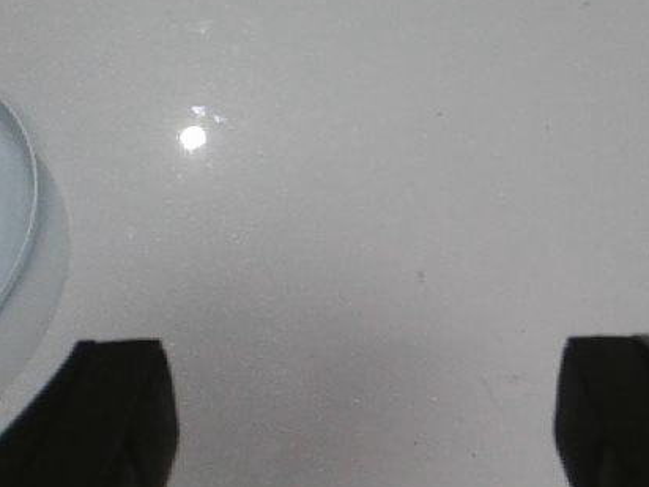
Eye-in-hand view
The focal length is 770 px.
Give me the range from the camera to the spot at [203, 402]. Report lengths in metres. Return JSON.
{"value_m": 0.357}

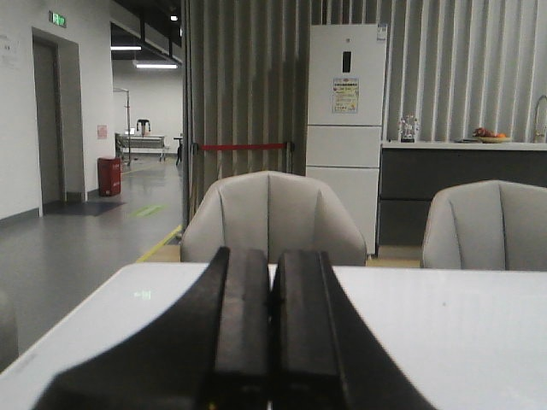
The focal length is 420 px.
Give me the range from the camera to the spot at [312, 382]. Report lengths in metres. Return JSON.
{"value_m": 0.070}

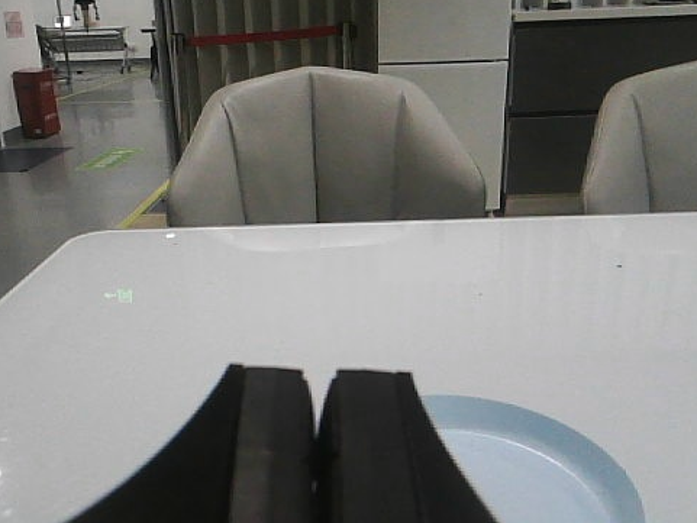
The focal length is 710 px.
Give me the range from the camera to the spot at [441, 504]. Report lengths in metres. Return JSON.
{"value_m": 0.083}

